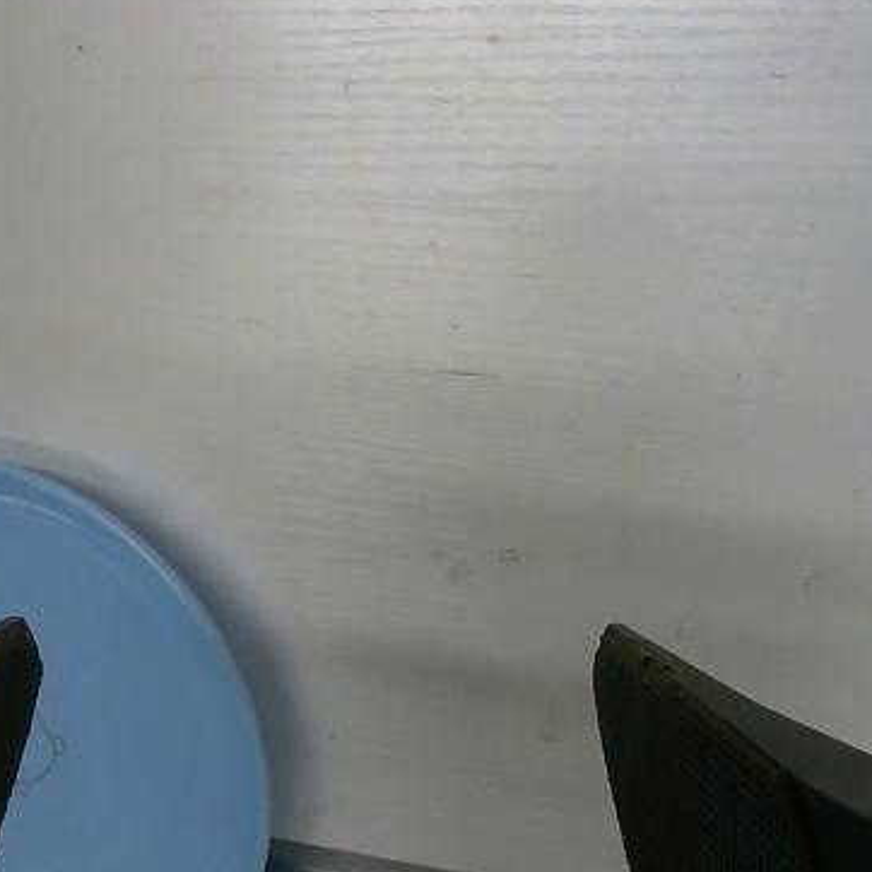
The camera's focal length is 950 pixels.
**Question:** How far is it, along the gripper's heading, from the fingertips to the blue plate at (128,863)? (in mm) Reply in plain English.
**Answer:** Around 32 millimetres to go.

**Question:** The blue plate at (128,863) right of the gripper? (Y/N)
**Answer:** N

